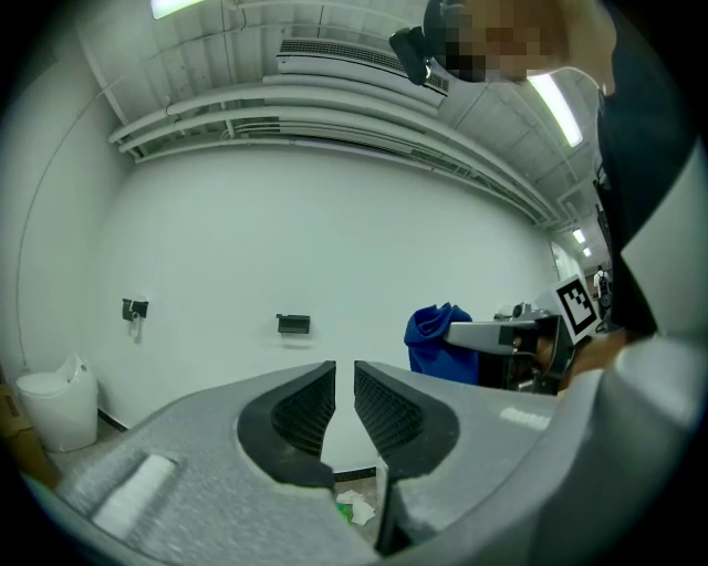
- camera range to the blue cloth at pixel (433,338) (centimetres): 16.1
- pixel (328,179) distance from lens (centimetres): 120.6
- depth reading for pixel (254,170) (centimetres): 110.1
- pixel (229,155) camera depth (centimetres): 109.4
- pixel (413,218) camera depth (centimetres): 127.7
